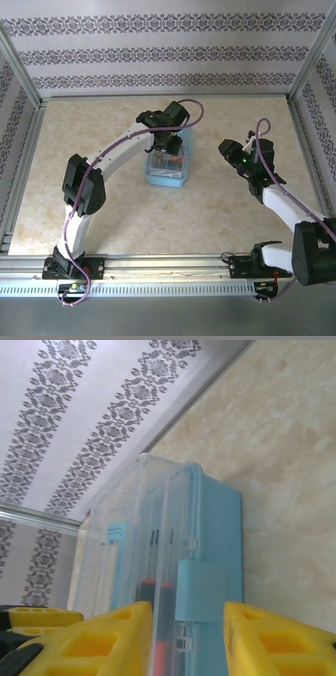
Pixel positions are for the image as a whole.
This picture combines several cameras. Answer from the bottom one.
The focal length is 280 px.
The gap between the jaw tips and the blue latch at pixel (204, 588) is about 0.132 m.
